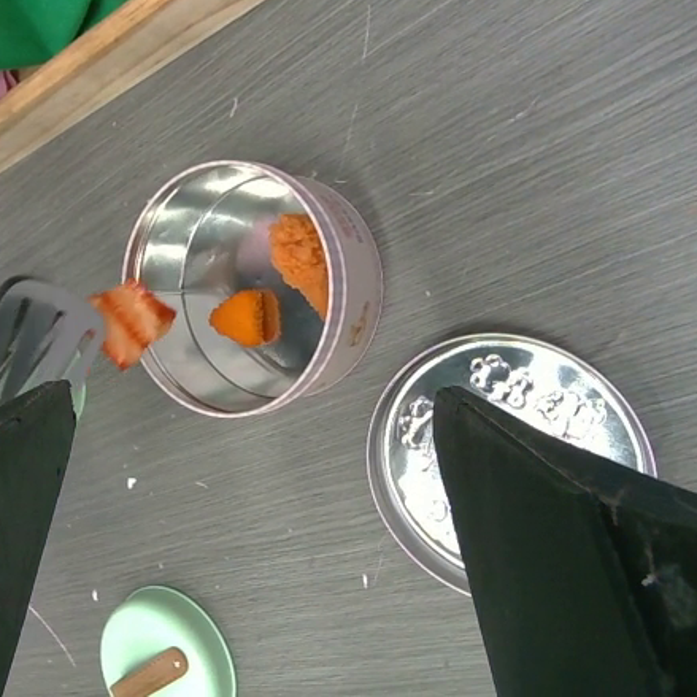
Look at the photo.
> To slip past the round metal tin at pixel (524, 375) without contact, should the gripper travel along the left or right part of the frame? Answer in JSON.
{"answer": "left"}
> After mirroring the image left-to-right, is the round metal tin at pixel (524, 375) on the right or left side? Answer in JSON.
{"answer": "left"}
